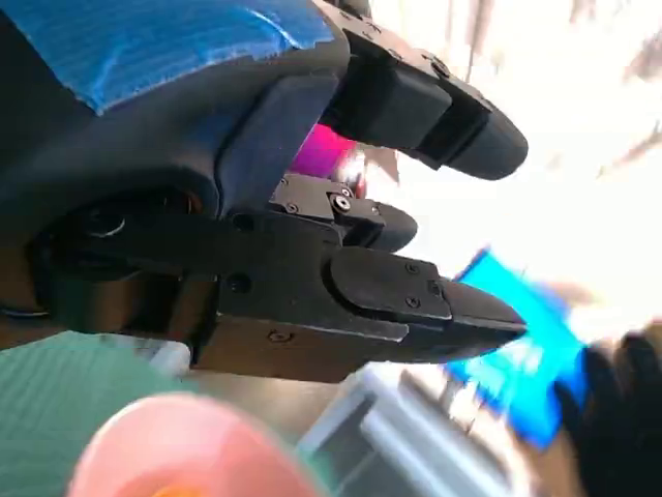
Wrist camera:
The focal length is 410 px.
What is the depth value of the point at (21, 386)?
299 mm
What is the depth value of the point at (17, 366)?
311 mm
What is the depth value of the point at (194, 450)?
284 mm
